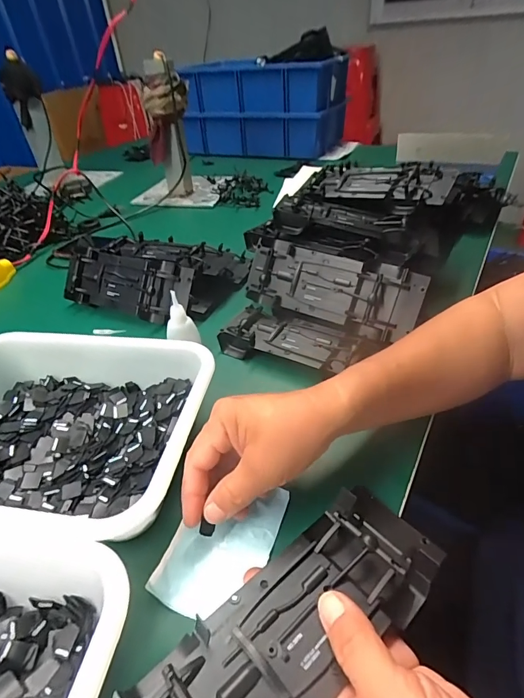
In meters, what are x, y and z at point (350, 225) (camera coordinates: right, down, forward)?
(0.103, -0.144, 0.461)

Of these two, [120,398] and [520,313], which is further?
[120,398]

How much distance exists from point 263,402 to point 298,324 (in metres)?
0.203

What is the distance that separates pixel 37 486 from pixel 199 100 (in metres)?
1.099

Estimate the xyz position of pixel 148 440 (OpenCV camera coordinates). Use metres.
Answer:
(-0.097, 0.078, 0.339)

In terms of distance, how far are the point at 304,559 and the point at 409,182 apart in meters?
0.423

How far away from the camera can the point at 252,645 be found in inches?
7.95

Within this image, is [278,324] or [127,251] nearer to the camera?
[278,324]

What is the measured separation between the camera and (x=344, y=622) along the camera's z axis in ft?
0.653

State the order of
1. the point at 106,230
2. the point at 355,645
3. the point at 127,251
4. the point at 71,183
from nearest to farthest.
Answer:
the point at 355,645 → the point at 127,251 → the point at 106,230 → the point at 71,183

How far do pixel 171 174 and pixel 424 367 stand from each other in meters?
0.750

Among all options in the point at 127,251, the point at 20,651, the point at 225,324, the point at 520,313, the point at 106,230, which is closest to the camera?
the point at 20,651

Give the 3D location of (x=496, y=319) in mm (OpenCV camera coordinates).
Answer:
(185, -23, 313)

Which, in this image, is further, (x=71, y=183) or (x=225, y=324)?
(x=71, y=183)

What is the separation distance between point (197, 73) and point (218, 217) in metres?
0.522

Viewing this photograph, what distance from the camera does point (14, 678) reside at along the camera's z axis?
8.64 inches

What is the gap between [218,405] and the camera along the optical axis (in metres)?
0.269

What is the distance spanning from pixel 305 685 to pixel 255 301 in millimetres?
370

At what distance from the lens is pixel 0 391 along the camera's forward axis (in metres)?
0.399

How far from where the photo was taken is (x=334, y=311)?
424 mm

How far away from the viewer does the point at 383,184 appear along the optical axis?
49.1 cm

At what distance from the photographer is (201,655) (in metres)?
0.199

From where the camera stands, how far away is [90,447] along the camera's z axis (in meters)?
0.341
